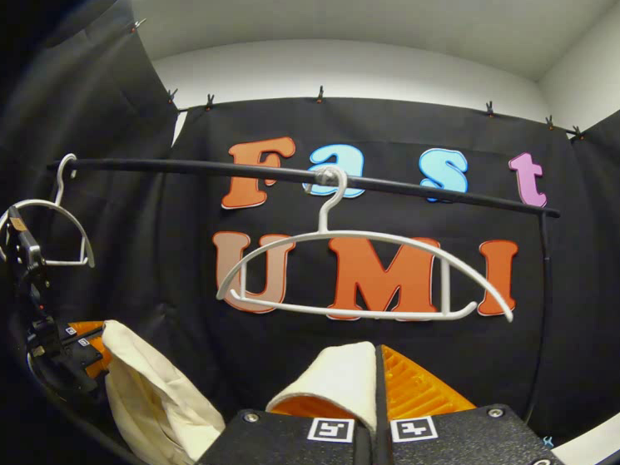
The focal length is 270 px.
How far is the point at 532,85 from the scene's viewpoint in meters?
1.573

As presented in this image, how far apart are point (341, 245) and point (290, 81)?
1.667 meters

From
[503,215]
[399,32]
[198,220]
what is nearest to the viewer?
[503,215]

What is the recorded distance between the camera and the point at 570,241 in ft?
2.326

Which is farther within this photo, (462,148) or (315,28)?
(315,28)

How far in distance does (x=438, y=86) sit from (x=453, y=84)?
175 millimetres

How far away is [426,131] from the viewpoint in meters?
0.970

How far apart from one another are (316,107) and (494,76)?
2.043 m

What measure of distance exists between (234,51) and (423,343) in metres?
2.763

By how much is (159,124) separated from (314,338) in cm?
119.7

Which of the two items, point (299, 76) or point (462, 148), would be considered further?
point (299, 76)

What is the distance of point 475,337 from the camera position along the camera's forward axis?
0.700 meters

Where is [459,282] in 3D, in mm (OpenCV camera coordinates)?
(497, 200, 781)

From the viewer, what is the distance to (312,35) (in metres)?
1.858

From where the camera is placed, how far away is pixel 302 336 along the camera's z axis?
84.3 centimetres

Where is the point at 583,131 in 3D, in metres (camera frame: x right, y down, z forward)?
(1.460, -0.643, 0.761)

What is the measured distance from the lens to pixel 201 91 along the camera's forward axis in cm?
172.7

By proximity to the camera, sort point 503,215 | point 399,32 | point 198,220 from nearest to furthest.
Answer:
point 503,215, point 198,220, point 399,32

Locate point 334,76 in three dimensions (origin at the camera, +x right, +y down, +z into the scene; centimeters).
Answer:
(12.9, -140.1, 178.6)

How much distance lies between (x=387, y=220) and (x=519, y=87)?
2373 mm

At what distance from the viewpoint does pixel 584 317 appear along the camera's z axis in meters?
0.607

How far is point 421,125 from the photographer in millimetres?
984

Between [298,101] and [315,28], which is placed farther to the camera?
[315,28]
